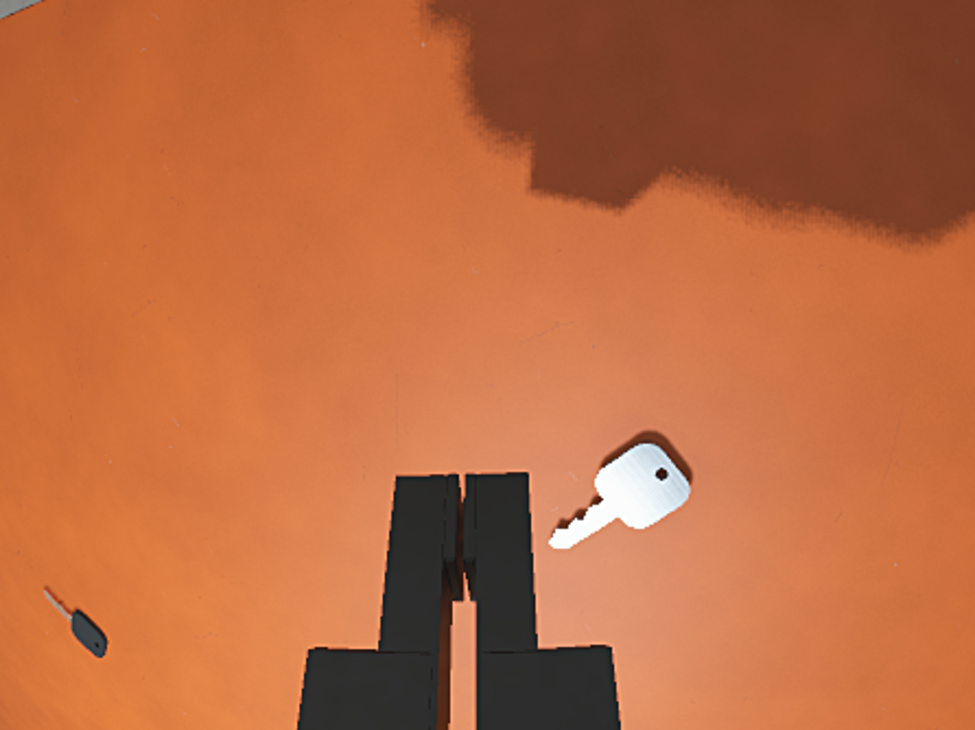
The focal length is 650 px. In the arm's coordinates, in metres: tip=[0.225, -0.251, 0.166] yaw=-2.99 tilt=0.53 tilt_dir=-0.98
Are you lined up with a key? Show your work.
Key: pixel (630, 492)
Where the gripper would land: (539, 385)
Error right in the picture ≈ 0.028 m
Error up in the picture ≈ -0.032 m
Picture right, in the arm's axes = (cos(yaw), sin(yaw)) = (cos(-2.99), sin(-2.99)) = (-0.989, -0.151)
Picture up, in the arm's axes = (-sin(yaw), cos(yaw)) = (0.151, -0.989)
Move = error right × picture right + error up × picture up = 0.028 × (-0.989, -0.151) + (-0.032) × (0.151, -0.989) = (-0.033, 0.027) m
Target = tip + move = (0.225, -0.251) + (-0.033, 0.027) = (0.192, -0.224) m
Distance to move = √((-0.033)² + 0.027²) = 0.043 m
Lined up (within 0.02 m)? 0.043 ≥ 0.02, so no
